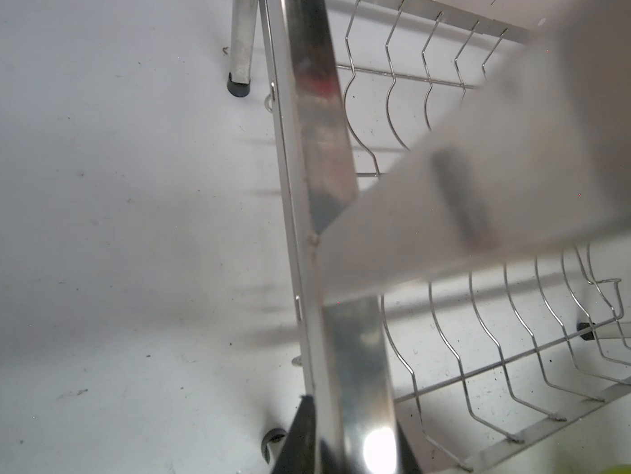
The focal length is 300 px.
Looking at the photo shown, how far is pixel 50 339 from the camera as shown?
16.3 centimetres

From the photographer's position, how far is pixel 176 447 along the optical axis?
16.8 centimetres

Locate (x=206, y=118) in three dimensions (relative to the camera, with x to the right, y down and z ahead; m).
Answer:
(-0.073, -0.075, 0.212)

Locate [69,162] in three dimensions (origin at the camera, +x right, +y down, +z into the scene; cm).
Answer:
(-13.7, -4.0, 18.3)

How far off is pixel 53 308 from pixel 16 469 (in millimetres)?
65

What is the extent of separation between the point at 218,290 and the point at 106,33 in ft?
0.562

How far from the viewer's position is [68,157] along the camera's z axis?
0.184 meters

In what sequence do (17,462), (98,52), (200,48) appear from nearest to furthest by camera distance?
(17,462) < (98,52) < (200,48)

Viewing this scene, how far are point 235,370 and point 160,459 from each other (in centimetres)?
5.0

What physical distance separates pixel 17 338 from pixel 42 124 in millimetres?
107

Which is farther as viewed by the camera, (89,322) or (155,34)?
(155,34)

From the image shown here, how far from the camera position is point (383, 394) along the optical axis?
0.206ft

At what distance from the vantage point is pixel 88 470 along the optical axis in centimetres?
15.7

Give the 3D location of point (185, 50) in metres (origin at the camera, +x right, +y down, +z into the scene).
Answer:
(-0.090, -0.122, 0.219)

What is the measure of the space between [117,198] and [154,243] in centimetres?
3.2

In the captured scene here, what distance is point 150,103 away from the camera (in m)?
0.204

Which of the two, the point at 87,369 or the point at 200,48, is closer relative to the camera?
the point at 87,369

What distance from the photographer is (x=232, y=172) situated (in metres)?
0.209

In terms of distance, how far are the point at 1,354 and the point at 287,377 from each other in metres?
0.137

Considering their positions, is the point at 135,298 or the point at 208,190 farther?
the point at 208,190

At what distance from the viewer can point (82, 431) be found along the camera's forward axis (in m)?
0.159

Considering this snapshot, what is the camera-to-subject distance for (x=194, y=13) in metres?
0.227

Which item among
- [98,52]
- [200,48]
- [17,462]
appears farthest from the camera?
[200,48]
